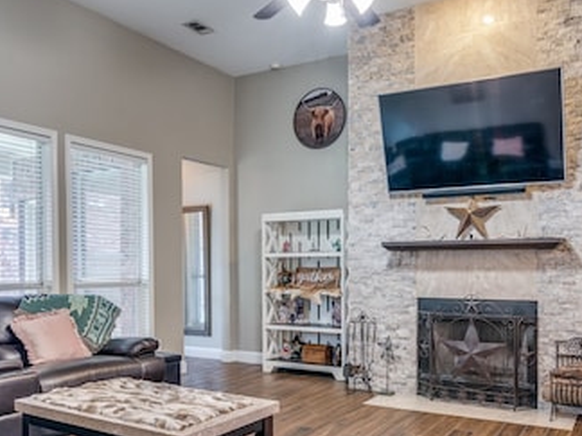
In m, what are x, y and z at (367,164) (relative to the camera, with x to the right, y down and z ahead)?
(0.76, -0.51, 5.33)

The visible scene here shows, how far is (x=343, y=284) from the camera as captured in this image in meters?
5.66

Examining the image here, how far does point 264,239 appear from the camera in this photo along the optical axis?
20.4 feet

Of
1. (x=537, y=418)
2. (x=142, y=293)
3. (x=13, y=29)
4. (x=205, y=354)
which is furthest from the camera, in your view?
(x=205, y=354)

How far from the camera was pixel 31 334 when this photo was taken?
4198 mm

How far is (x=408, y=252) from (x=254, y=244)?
243 centimetres

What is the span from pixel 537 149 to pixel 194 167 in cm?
460

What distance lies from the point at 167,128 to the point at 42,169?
1.53 m

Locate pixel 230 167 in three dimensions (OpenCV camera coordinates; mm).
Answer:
(-718, -602, 7099)

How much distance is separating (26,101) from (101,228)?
128 cm

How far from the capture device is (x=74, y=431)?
257 centimetres

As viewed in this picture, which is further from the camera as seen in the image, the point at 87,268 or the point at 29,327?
the point at 87,268

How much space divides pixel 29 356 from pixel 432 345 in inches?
127

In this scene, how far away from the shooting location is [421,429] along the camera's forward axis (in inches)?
149

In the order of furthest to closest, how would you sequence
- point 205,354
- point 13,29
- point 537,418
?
point 205,354
point 13,29
point 537,418

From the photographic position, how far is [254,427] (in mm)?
2534

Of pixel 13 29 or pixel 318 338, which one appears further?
pixel 318 338

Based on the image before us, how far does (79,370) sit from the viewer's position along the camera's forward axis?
3907 millimetres

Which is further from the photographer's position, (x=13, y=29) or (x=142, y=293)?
(x=142, y=293)

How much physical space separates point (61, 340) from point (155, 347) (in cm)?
69

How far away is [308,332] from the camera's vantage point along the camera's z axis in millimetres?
6103

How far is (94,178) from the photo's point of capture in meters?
5.57

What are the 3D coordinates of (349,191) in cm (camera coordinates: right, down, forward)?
(60, -25, 546)
